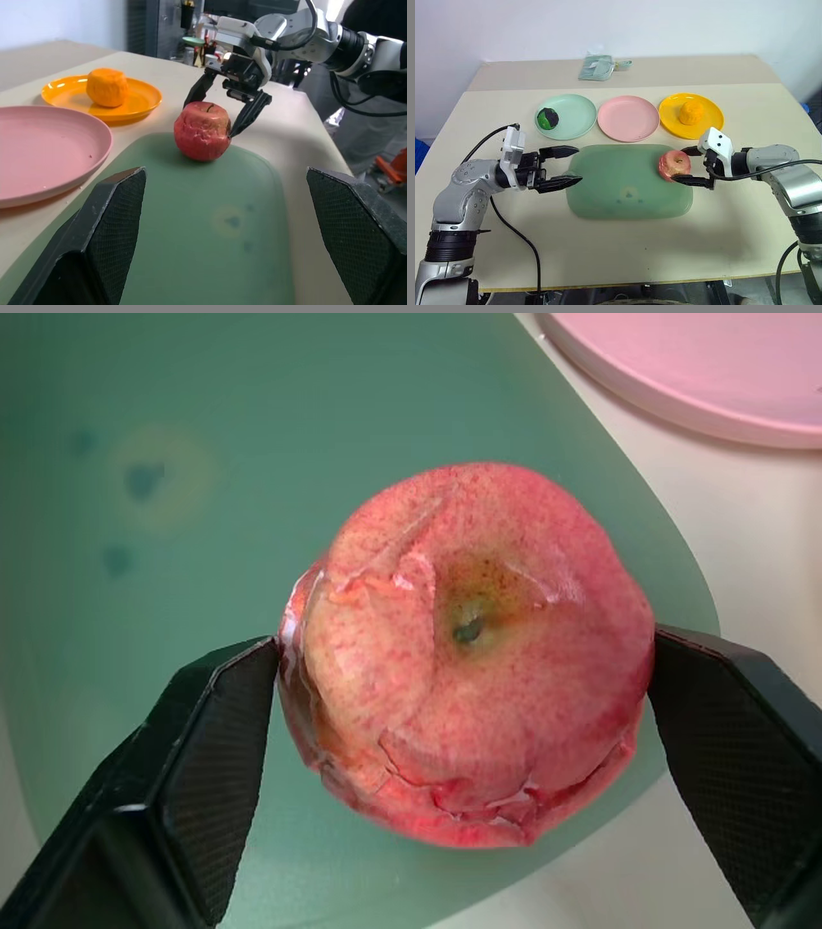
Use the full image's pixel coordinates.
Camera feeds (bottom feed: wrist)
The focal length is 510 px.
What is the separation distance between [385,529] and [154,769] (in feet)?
0.16

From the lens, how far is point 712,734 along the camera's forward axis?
0.07 m

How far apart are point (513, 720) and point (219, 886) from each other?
48 millimetres

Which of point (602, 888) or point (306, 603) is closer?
point (306, 603)

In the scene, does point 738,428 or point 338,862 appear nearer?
point 338,862

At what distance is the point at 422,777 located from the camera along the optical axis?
0.253 feet

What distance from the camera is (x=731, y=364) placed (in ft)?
0.62

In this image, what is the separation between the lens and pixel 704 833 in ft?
0.25

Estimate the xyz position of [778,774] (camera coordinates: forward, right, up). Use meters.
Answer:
(0.062, 0.047, -0.019)

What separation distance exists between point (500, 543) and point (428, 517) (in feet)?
0.04

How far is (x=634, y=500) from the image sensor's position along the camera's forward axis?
173 mm

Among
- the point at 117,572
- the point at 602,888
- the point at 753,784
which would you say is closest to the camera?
the point at 753,784

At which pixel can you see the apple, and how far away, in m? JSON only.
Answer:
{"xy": [467, 647], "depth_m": 0.082}

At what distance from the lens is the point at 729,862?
0.237 feet

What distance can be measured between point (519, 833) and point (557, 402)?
165mm

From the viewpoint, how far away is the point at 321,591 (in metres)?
0.08

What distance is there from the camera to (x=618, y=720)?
82 mm

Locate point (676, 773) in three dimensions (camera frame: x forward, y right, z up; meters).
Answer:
(0.084, 0.046, -0.025)
